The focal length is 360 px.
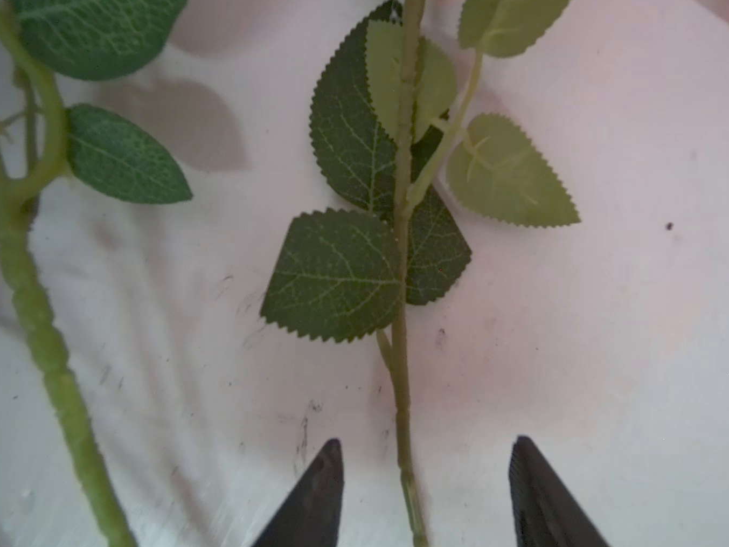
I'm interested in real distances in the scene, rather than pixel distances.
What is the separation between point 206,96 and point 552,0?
0.10 meters

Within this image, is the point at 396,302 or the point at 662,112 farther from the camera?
the point at 662,112

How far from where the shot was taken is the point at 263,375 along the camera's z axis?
0.388 feet

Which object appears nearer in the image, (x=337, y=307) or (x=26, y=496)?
(x=337, y=307)

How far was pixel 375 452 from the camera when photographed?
0.387ft

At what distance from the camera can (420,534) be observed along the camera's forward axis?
0.381 feet

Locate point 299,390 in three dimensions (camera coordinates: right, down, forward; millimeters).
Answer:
(-19, 33, 118)

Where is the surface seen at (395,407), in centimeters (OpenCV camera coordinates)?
(1.1, 4.0, 11.8)

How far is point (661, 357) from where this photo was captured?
0.392ft

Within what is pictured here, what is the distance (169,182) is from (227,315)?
0.126ft

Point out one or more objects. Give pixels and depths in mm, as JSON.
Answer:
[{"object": "scuffed white worktop", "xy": [691, 329], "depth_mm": 120}]

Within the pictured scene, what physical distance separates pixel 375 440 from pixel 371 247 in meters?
0.06

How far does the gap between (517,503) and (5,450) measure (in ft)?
0.44

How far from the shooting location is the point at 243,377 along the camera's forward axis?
118 mm

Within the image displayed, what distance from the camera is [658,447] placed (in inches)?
4.67

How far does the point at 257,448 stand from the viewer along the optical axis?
118 millimetres

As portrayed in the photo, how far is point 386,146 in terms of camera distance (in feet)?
0.36
